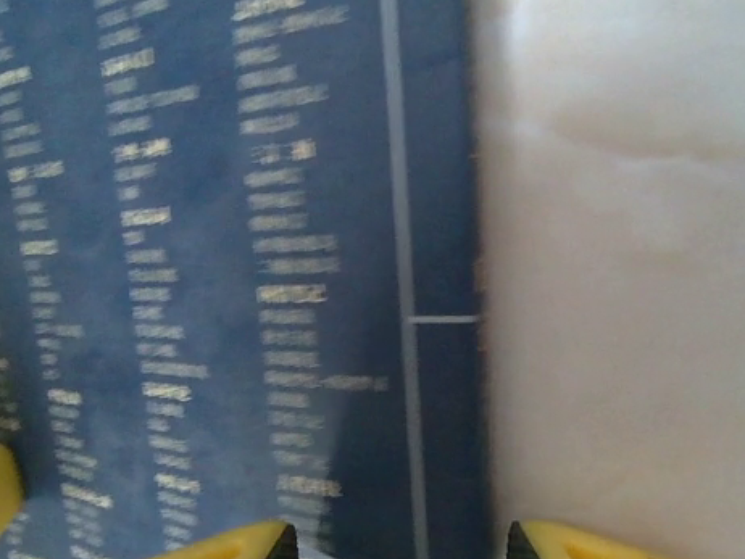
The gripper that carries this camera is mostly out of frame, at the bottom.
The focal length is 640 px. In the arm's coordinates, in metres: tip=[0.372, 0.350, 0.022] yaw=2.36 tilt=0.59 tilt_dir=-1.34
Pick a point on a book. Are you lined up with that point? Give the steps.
Book: pixel (186, 136)
Spot straight below the gripper: (429, 529)
Offset right in the picture ≈ -0.044 m
Offset up in the picture ≈ 0.062 m
Picture right, in the arm's axes = (cos(yaw), sin(yaw)) = (cos(2.36), sin(2.36)) = (-0.710, 0.704)
Picture up, in the arm's axes = (-sin(yaw), cos(yaw)) = (-0.704, -0.710)
Move = offset right · picture right + offset up · picture up = -0.044 · (-0.710, 0.704) + 0.062 · (-0.704, -0.710) = (-0.012, -0.075) m
Target = tip + move = (0.372, 0.350) + (-0.012, -0.075) = (0.360, 0.275) m
Distance to move = √((-0.012)² + (-0.075)²) = 0.076 m
Lined up (within 0.02 m)? 0.076 ≥ 0.02, so no
